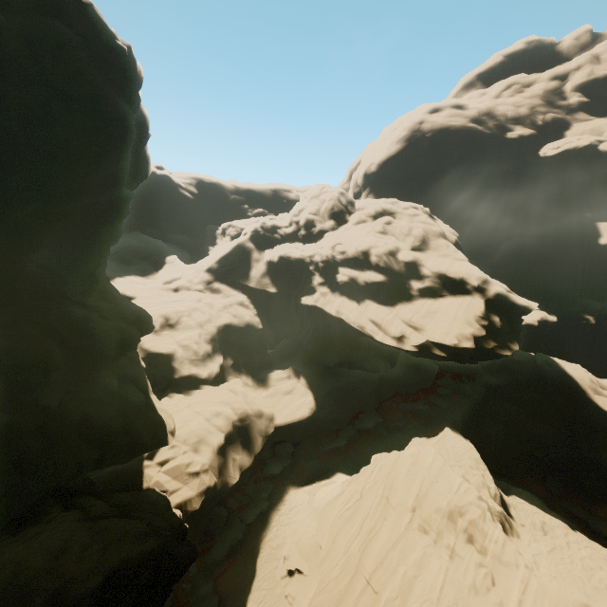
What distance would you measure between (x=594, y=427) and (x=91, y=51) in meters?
45.3

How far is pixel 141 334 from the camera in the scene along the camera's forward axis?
61.4 ft

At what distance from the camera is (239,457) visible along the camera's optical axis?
23.5 meters

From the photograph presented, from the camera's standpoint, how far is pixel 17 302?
13.8m

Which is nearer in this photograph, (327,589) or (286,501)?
(327,589)

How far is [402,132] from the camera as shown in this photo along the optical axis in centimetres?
7431

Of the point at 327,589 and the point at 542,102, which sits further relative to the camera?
the point at 542,102

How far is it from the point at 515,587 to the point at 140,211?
201 ft

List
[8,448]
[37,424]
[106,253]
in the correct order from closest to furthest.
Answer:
[8,448], [37,424], [106,253]

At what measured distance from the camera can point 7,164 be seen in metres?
12.2

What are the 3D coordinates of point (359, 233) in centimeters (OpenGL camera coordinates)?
(705, 871, -3791)

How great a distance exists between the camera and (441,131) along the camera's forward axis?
6962 cm

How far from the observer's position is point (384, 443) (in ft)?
111

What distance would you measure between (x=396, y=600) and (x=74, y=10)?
32629 mm

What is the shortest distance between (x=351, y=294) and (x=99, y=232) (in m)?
23.8

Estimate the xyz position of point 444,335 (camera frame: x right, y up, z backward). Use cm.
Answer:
(1167, -263, -2514)

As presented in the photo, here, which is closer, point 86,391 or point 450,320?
point 86,391

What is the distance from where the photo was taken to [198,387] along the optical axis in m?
27.0

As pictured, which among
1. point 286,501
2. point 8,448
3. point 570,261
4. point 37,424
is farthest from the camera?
point 570,261

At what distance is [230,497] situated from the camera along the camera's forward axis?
23.2m

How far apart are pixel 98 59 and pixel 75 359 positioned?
16213mm

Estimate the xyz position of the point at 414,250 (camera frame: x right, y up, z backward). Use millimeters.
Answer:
(12209, 5767, -33250)

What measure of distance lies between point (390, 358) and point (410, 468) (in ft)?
58.0
